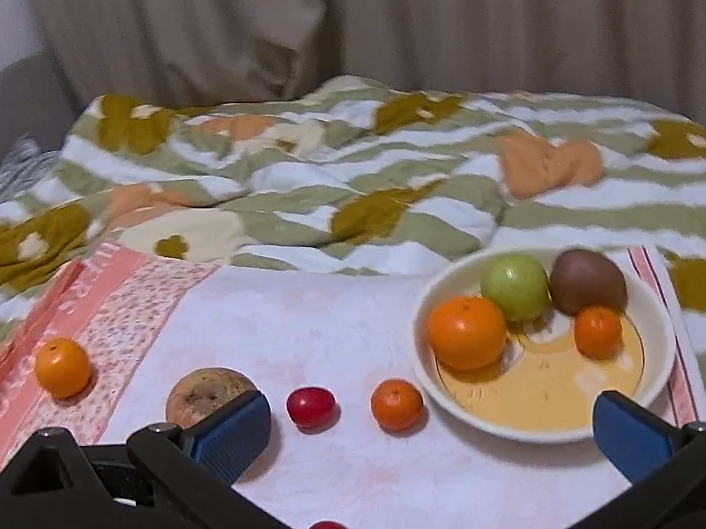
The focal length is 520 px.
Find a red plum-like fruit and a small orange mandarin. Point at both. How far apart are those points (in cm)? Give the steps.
Red plum-like fruit: at (311, 407), depth ≈ 34.8 cm
Small orange mandarin: at (399, 404), depth ≈ 33.9 cm
Offset in the image plane ≈ 6.3 cm
Depth offset = 34.8 − 33.9 = 0.9 cm
Total distance = √(offset in the image plane² + depth offset²) = √(6.3² + 0.9²) = 6.4 cm
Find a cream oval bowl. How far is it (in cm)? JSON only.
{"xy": [655, 361], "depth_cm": 34.6}
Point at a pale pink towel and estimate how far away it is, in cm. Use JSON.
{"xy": [354, 334], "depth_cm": 42.7}
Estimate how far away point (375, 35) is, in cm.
136.9
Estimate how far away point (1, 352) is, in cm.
39.9
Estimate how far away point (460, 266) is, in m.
0.433
